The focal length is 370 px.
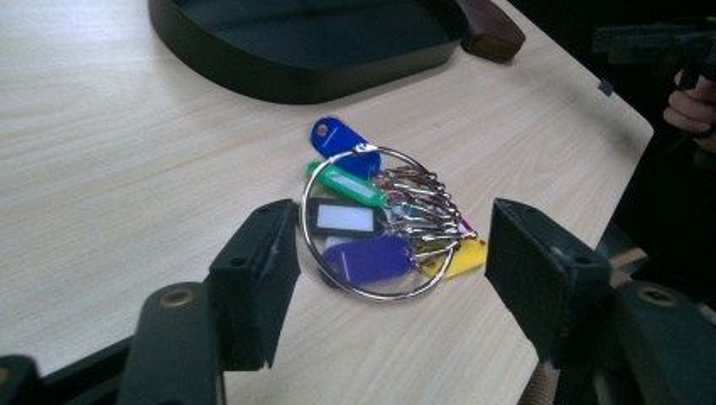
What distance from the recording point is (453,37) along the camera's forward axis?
38.2cm

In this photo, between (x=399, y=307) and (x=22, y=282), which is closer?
(x=22, y=282)

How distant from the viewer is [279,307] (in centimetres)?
8.2

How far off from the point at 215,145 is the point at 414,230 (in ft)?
0.372

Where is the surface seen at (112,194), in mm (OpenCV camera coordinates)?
(-106, -3, 156)

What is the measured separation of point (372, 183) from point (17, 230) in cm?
15.4

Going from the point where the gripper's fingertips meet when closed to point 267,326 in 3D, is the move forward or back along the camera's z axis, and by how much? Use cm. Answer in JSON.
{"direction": "back", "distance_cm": 4.0}

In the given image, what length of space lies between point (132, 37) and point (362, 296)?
0.643ft

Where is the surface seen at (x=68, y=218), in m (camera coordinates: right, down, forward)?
(-0.115, 0.006, 0.144)

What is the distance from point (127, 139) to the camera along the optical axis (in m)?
0.173

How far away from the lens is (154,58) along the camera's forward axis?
209 mm

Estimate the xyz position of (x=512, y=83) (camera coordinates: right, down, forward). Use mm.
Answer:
(166, -129, 393)

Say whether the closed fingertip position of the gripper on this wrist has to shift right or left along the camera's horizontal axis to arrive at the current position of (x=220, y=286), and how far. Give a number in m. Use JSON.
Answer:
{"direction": "left", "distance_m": 0.035}

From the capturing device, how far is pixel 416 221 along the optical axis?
0.196m

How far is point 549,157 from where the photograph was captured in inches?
13.06

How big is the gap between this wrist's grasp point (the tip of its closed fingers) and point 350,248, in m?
0.067

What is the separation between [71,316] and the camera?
127mm

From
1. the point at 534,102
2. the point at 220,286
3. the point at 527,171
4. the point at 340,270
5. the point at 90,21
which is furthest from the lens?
the point at 534,102

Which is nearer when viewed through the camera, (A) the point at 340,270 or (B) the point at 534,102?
(A) the point at 340,270

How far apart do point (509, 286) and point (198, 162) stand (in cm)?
15.4

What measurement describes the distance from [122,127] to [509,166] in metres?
0.264

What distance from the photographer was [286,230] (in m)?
0.088

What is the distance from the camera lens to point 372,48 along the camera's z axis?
0.311m

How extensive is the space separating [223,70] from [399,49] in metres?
0.177

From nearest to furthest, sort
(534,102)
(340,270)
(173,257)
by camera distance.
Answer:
(173,257), (340,270), (534,102)

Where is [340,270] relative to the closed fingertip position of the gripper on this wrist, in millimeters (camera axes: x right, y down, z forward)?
(-18, 25, 60)

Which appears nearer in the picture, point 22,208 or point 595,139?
point 22,208
